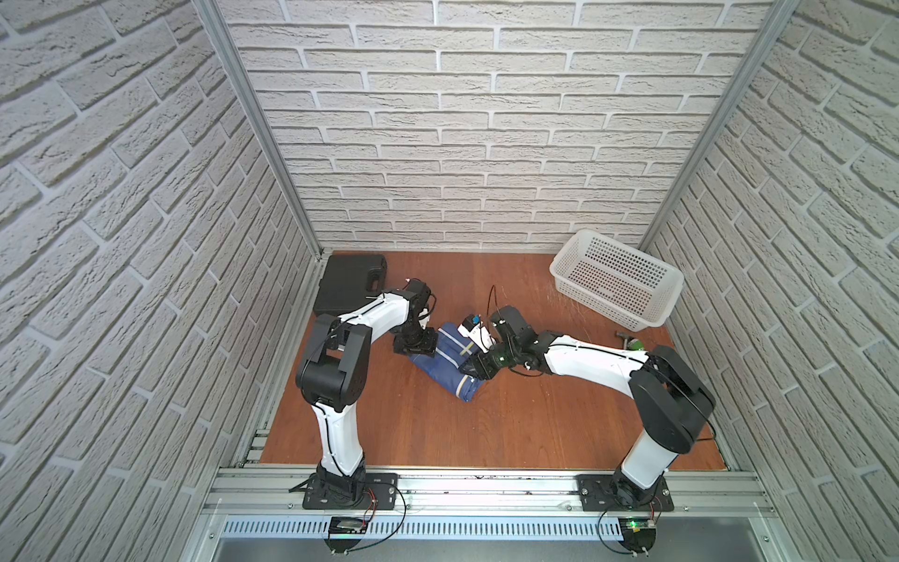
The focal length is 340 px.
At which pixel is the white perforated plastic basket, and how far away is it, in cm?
(632, 289), 112.0 cm
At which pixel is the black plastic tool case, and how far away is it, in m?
(347, 279), 1.071 m
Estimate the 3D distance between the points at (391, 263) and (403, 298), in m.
0.508
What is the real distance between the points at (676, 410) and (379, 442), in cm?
64.9
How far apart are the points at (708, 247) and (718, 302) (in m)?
0.154
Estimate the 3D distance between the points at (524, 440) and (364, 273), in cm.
67.8
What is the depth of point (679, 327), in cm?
105.5
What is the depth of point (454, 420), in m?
0.861
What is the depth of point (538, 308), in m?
1.079
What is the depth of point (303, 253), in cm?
119.3
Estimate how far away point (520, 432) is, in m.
0.845
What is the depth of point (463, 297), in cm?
110.3
